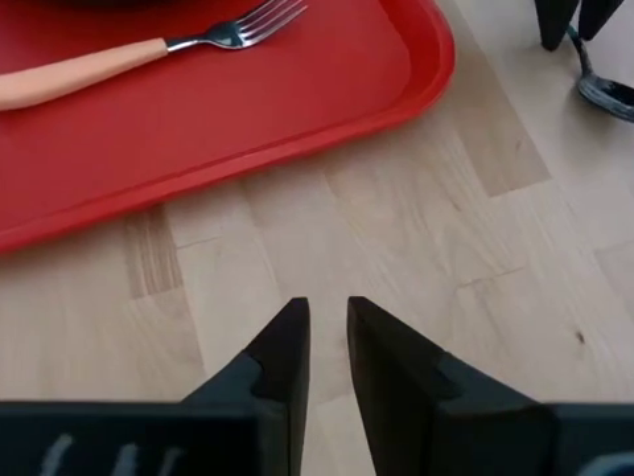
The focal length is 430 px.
Is the spot at pixel (71,143) out past 0.16 metres from the camera? Yes or no? -> Yes.
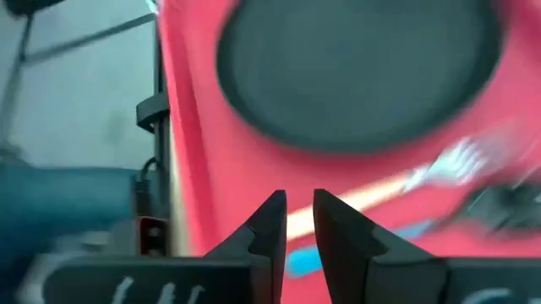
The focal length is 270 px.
Is the spot at pixel (407,72) out past 0.12 metres from the camera? Yes or no? -> Yes.
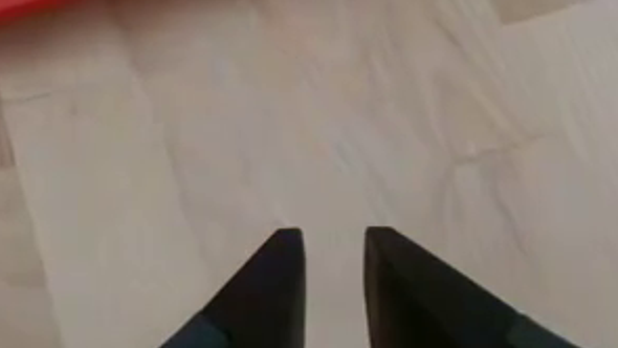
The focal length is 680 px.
Is the spot at pixel (294,42) out past 0.4 metres from the camera? Yes or no? -> No.
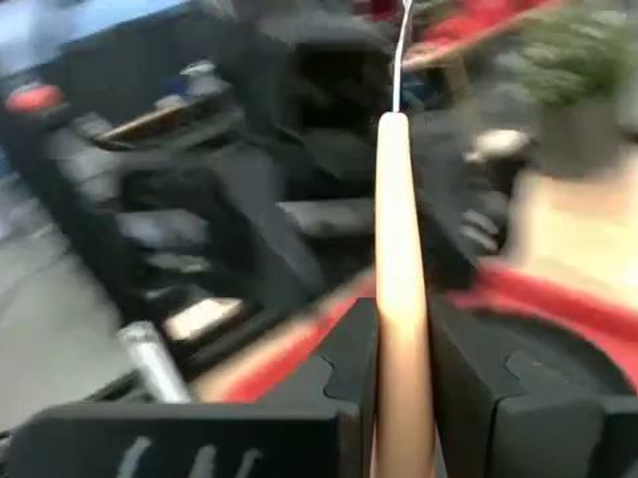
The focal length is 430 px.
Is the spot at pixel (548,327) out past 0.2 metres from the camera? Yes or no? -> Yes.
